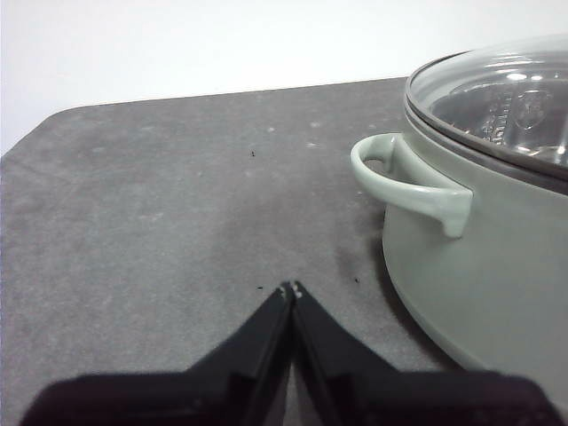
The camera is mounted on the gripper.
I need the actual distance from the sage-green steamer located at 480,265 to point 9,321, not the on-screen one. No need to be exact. About 32 centimeters.
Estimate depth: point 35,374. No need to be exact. About 26 centimeters.
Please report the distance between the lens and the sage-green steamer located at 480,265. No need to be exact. About 18 centimeters.
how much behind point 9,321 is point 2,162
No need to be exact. About 25 centimeters.
